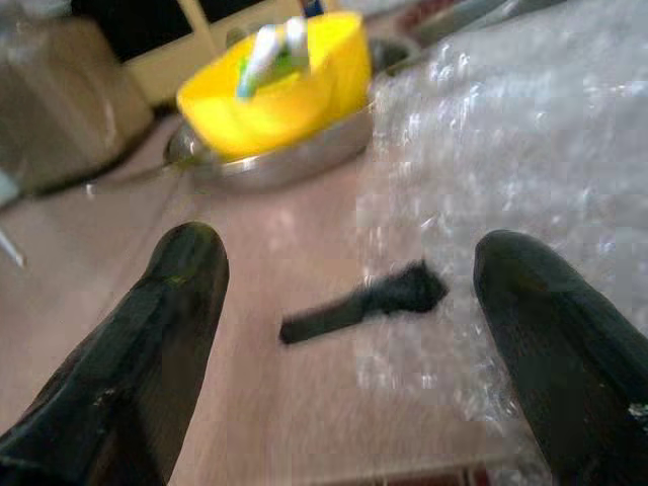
Seen from the camera, of the point at column 331, row 88 and the point at column 395, row 78 the further one is the point at column 331, row 88.
The distance separating the point at column 185, row 260 and the point at column 395, row 78 is roughly 3.4 in.
Relative to the camera, the point at column 221, row 137 sits at a depth of 8.1 in.
The camera is separated from the point at column 309, row 363 by 4.8 in.
The point at column 185, row 260 appears at a camera distance of 3.2 in.
The point at column 325, row 81 is at a depth of 7.1 in.
The distance from the camera to the point at column 485, row 243 is 3.7 in.
